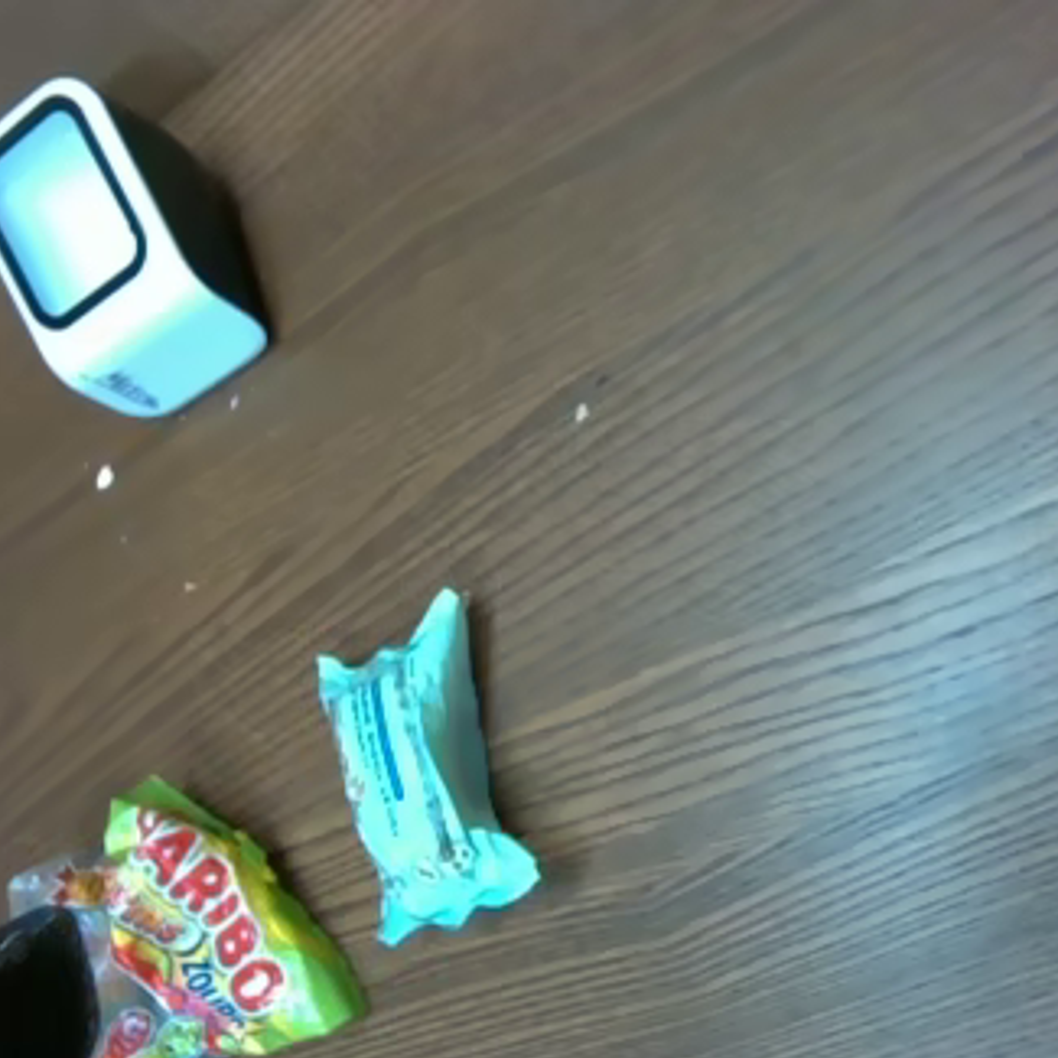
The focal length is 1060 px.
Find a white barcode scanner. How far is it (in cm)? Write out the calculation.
Location: (102, 216)
Endpoints: (19, 308), (211, 179)
Size in pixels = sqrt((211 - 19)**2 + (308 - 179)**2) = 231 px
True size ~ 10.7 cm
Distance = focal length * true size / size in pixels = 1060 * 10.7 / 231 = 49.1 cm
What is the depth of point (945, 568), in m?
0.35
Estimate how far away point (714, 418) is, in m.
0.40
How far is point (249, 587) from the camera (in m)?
0.49
